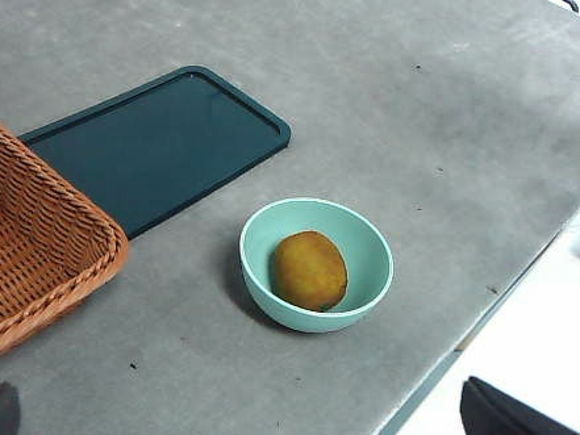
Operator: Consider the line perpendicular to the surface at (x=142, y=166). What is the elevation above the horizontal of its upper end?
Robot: 90°
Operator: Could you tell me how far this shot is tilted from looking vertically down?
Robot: 46°
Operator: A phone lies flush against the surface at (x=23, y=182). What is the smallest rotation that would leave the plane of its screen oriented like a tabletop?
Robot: 69°
